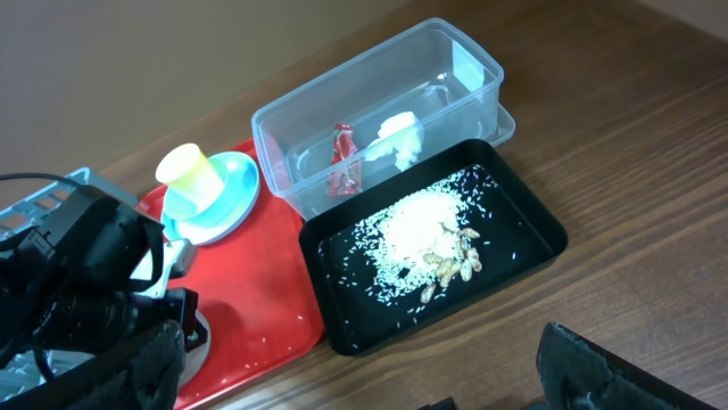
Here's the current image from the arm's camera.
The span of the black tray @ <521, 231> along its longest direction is 26.9cm.
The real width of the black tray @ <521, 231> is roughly 18.1cm.
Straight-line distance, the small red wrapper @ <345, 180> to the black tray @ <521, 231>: 21.5cm.
